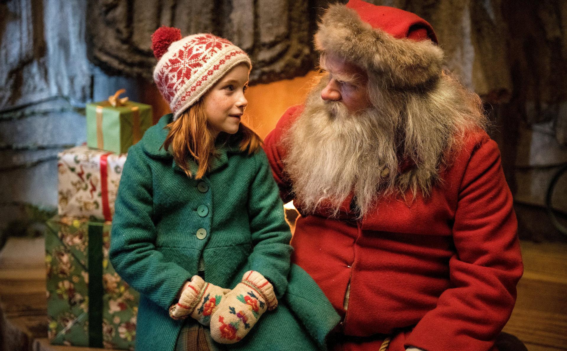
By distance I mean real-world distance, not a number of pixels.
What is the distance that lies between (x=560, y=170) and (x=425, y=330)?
1995mm

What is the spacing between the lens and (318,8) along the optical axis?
2.16 m

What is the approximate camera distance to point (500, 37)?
216 centimetres

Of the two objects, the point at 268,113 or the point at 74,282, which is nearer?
the point at 74,282

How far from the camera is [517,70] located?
2.81 meters

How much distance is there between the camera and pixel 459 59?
2.09m

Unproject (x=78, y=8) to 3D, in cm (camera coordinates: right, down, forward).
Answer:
(-112, -91, 266)

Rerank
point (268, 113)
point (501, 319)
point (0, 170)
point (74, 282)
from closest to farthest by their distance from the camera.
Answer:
point (501, 319)
point (74, 282)
point (268, 113)
point (0, 170)

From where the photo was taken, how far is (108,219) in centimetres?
187

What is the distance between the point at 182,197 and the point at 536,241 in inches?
97.3

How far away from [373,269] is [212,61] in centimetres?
75

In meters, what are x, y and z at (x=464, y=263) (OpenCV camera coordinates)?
(0.50, 0.24, 1.36)

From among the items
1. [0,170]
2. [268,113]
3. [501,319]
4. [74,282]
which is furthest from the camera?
[0,170]

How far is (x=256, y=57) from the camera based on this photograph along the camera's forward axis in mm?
2004

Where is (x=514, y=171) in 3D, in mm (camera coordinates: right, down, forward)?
(1422, -22, 3014)

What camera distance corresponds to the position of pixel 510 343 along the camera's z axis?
1637 millimetres

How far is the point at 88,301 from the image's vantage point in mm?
1924

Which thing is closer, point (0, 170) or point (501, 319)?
point (501, 319)

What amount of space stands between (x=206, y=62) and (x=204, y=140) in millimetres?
210

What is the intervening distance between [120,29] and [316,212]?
1177 millimetres

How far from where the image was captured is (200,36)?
137 cm

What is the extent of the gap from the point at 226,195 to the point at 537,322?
1631mm

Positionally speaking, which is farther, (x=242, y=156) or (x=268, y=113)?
(x=268, y=113)
